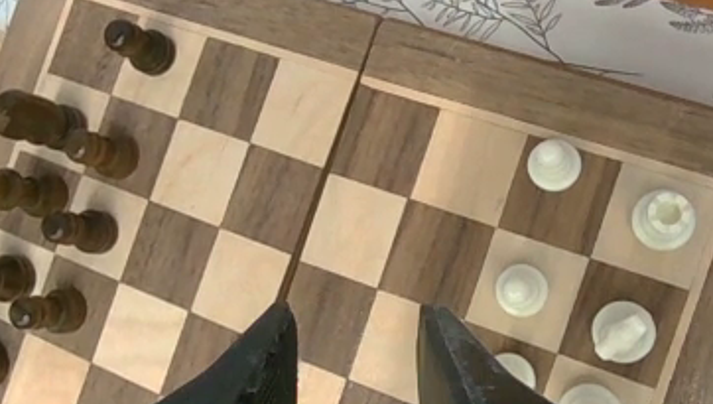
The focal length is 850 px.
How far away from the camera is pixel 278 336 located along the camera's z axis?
0.411 ft

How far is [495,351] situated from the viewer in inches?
10.28

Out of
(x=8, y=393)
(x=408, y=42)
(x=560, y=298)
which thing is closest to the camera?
(x=560, y=298)

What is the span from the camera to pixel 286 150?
288 mm

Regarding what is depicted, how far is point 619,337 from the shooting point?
0.235m

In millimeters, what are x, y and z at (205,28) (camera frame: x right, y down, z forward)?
(-53, -61, 302)

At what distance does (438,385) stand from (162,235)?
20.2 cm

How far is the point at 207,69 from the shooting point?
30.0 cm

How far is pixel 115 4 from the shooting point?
31.5 centimetres

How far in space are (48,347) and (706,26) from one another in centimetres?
25.3

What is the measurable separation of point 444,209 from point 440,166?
0.014 m

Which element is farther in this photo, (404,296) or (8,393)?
(8,393)

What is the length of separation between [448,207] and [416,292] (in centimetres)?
2.9

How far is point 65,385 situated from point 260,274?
3.32 inches

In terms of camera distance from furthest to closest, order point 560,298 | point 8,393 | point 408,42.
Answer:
point 8,393
point 408,42
point 560,298

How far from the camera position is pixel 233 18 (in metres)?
0.299

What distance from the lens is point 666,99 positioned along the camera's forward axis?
25.5 cm

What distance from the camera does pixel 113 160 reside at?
11.51 inches

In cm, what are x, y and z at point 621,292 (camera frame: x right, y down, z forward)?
(7.9, 2.7, 25.2)

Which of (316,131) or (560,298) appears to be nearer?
(560,298)

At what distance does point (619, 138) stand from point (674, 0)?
0.193ft

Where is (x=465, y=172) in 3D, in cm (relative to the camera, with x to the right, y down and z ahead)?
(3.5, -0.9, 27.0)
